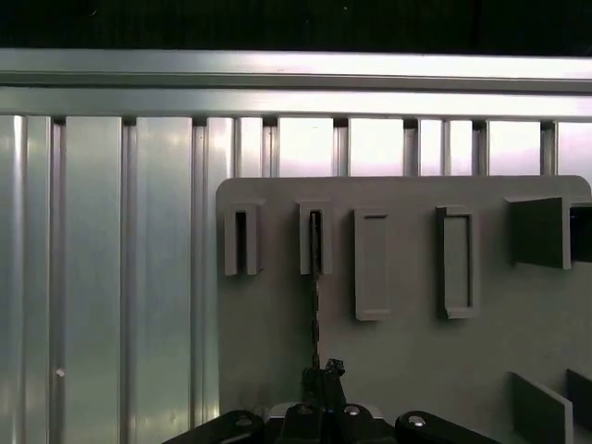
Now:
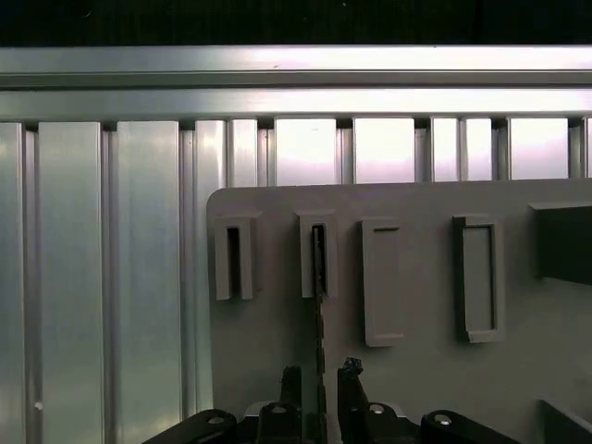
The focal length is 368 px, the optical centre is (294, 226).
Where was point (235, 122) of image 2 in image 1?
[242, 120]
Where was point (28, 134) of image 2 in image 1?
[55, 127]
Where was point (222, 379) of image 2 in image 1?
[227, 350]
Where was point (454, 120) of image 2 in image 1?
[439, 122]
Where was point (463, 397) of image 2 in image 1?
[443, 369]
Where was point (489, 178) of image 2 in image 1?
[470, 173]
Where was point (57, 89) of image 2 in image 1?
[83, 87]
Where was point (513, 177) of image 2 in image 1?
[491, 173]
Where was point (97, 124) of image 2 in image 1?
[119, 119]
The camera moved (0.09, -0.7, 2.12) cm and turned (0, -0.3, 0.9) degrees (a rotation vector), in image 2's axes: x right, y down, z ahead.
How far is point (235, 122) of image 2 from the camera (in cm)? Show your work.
Same point in image 1: (242, 120)
Lens distortion: small
Without the rotation = (242, 120) rotated by (0, 0.3, -0.9) degrees = (242, 121)
Disparity in x = 242 - 235 = 7 px, too small to triangulate
Estimated depth: about 18.4 cm
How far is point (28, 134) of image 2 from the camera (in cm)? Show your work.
Same point in image 1: (55, 127)
Lens distortion: small
Without the rotation = (55, 127) rotated by (0, 0.3, -0.9) degrees = (56, 131)
Disparity in x = 56 - 28 = 28 px
Pixels from centre = 56 - 294 = -238 px
Depth = (focal length * move right - pixels from centre * move ahead) / disparity = (368 * 0.09 - (-238) * 2.12) / 28 = (33.12 - (-504.56)) / 28 = 537.68 / 28 = 19.2 cm
